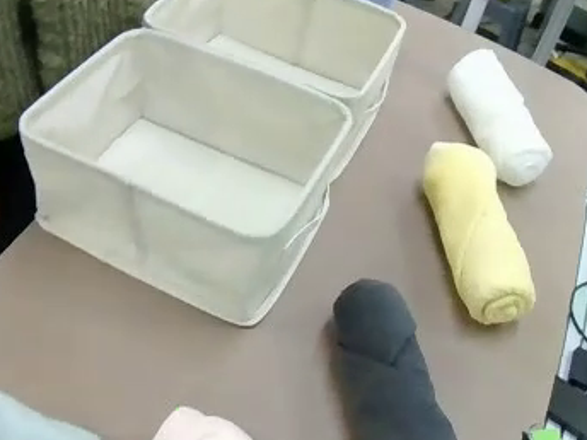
**Question:** Nearer to camera: pixel 301,231, or pixel 244,29?
[A] pixel 301,231
[B] pixel 244,29
**Answer:** [A] pixel 301,231

**Question:** how far away is pixel 313,377 from the camera in this shot
[A] 241 cm
[B] 59 cm
[C] 487 cm
[D] 119 cm
**Answer:** [B] 59 cm

**Question:** How far apart are pixel 313,377 and pixel 231,340 in real space, point to point?
[A] 13 cm
[B] 9 cm
**Answer:** [B] 9 cm

**Question:** Estimate how far from the lens pixel 372,299 is.
[A] 39 cm
[B] 129 cm
[C] 58 cm
[D] 86 cm
**Answer:** [C] 58 cm

**Question:** Could you check if pixel 157,387 is closer to the camera than 72 cm?
[A] Yes
[B] No
**Answer:** [A] Yes

**Question:** How far away does pixel 471,425 sit from the point where this was shot?
[A] 58 cm
[B] 95 cm
[C] 153 cm
**Answer:** [A] 58 cm

